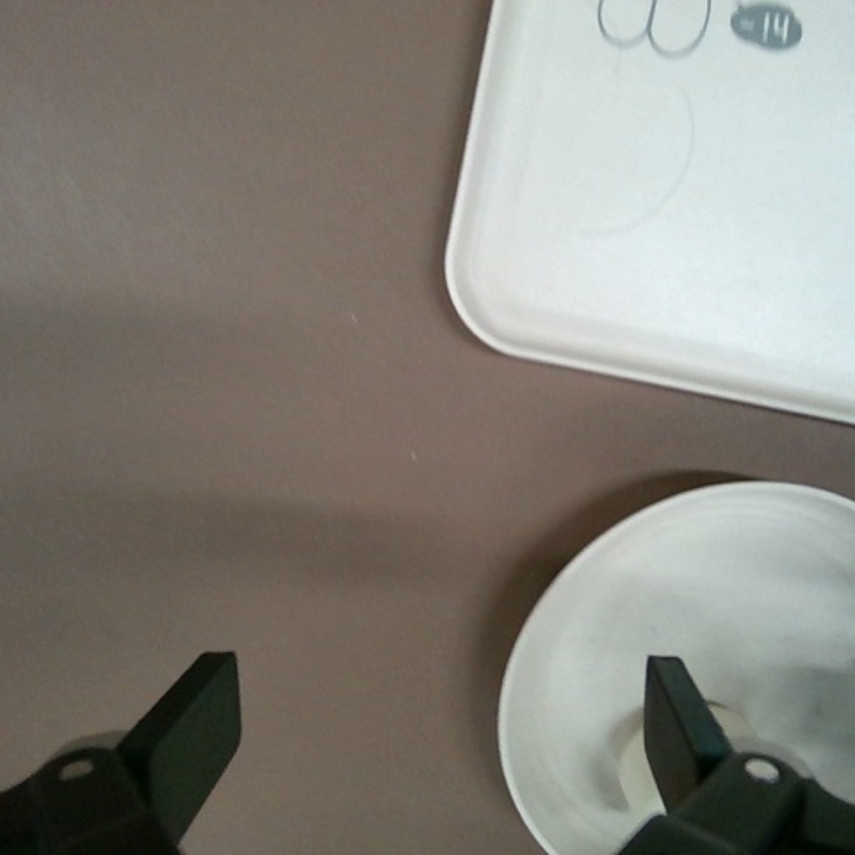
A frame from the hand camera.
Q1. Going by the picture, should the plate at [749, 599] be shifted right or left to make it more off-centre?
A1. right

Q2. If the camera panned left, would the bun at [627, 763]'s distance from the centre of the view grow?
A2. yes

